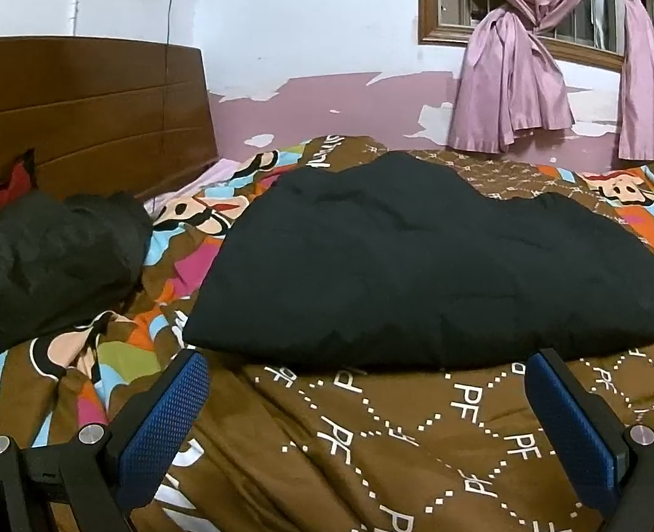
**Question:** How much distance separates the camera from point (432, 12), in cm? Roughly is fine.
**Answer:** roughly 116 cm

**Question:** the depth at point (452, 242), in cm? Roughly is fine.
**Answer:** roughly 30 cm

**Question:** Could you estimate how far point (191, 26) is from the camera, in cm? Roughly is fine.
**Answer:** roughly 128 cm

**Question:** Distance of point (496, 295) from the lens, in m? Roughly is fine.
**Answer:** roughly 0.28 m

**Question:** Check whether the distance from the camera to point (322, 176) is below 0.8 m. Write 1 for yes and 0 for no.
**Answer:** 1

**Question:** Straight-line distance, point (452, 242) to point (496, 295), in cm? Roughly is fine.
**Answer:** roughly 6 cm

